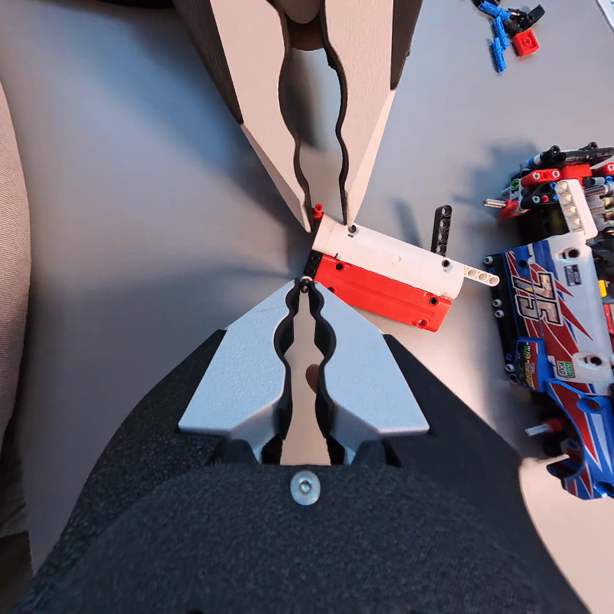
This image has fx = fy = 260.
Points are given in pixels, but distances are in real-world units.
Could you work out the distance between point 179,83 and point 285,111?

9.6cm

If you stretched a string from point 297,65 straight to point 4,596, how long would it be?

About 35.6cm.

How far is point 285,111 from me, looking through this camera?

That's 12.3cm.

